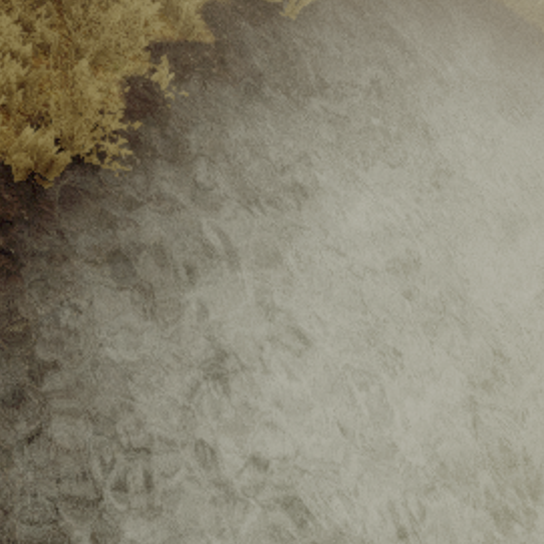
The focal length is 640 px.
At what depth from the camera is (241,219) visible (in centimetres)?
618

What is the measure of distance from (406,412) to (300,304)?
1.46 metres

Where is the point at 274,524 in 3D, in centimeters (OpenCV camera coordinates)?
(1, 193, 464)

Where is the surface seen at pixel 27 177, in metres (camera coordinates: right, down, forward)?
(-1.88, -0.69, 4.92)

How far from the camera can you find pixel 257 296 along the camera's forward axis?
579 cm

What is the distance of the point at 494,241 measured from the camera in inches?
341

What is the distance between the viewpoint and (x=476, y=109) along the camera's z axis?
402 inches

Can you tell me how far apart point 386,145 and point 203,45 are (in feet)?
8.32

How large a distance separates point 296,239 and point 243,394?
1921mm

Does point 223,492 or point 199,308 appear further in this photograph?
point 199,308

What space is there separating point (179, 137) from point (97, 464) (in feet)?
10.8

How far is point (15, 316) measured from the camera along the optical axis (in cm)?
431

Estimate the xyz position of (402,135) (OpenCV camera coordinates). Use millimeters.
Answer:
(1597, -1624, 8665)

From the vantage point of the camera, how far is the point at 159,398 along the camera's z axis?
464cm

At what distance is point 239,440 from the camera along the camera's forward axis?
16.0 feet

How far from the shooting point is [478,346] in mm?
7329

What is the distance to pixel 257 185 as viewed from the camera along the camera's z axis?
655 centimetres

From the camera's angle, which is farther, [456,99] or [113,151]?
[456,99]

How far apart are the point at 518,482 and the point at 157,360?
407cm

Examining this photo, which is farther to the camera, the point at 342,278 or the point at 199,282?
the point at 342,278

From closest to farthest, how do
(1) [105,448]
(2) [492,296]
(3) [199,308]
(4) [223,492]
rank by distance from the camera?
(1) [105,448]
(4) [223,492]
(3) [199,308]
(2) [492,296]

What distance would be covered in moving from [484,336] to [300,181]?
9.01 feet

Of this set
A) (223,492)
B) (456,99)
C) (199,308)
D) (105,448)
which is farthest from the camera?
(456,99)
